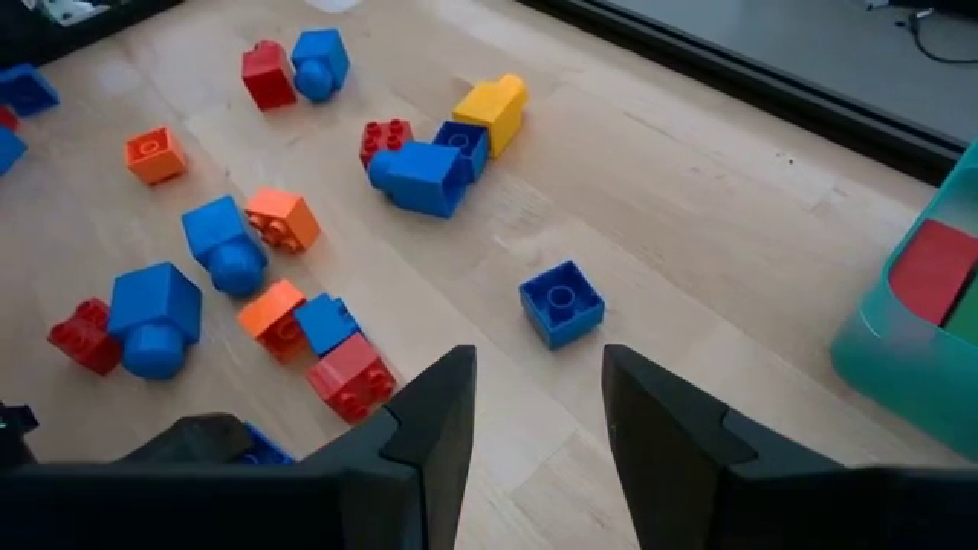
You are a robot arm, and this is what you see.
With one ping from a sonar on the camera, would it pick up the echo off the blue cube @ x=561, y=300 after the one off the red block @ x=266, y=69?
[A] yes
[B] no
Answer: B
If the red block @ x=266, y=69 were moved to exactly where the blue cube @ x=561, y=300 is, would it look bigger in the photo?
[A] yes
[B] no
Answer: A
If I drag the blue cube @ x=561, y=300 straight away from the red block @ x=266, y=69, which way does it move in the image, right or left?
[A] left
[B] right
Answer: B
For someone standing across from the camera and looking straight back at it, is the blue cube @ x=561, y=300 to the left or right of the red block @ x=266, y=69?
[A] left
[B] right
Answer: A
